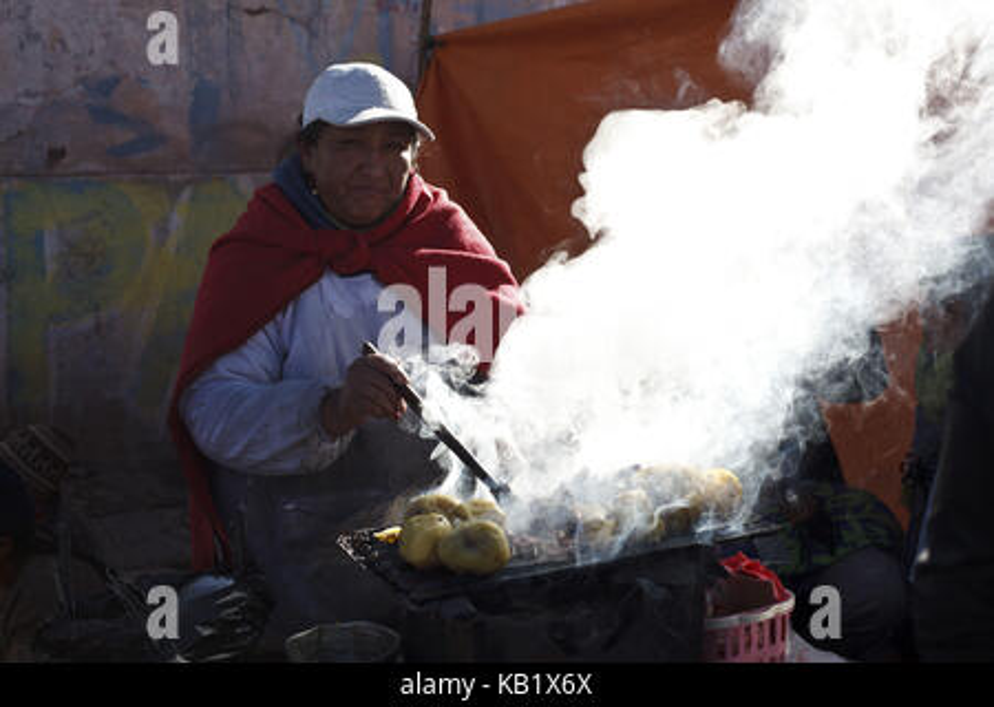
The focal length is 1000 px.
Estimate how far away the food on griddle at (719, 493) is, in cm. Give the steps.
Edge pixels: (721, 468), (721, 518)
True size ≈ 12.1 cm
Apparent size = 518 - 468 = 50 px
Distance = focal length × true size / apparent size = 1000 × 12.1 / 50 = 242.0 cm
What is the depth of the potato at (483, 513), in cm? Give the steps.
Edge pixels: (465, 505), (505, 515)
True size ≈ 10.2 cm
Apparent size = √((505 - 465)² + (515 - 505)²) = 41 px
Distance = focal length × true size / apparent size = 1000 × 10.2 / 41 = 248.8 cm
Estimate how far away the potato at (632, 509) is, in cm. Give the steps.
Edge pixels: (613, 507), (653, 507)
True size ≈ 9.4 cm
Apparent size = 653 - 613 = 40 px
Distance = focal length × true size / apparent size = 1000 × 9.4 / 40 = 235.0 cm
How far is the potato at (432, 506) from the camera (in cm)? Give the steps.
Edge pixels: (406, 507), (468, 511)
True size ≈ 15.5 cm
Apparent size = √((468 - 406)² + (511 - 507)²) = 62 px
Distance = focal length × true size / apparent size = 1000 × 15.5 / 62 = 250.0 cm
